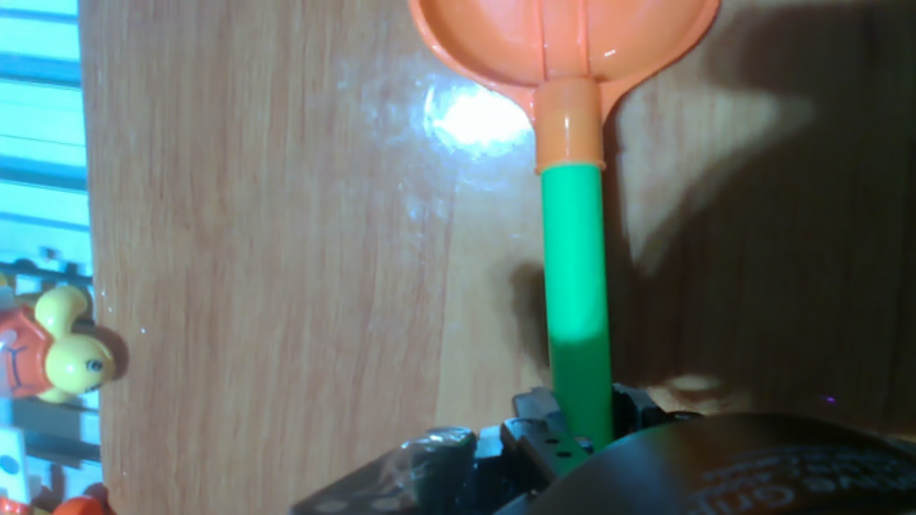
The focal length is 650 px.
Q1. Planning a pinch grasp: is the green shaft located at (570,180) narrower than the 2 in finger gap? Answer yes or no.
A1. Yes.

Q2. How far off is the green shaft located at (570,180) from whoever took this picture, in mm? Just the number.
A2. 184

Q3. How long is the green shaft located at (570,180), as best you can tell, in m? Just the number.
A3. 0.076

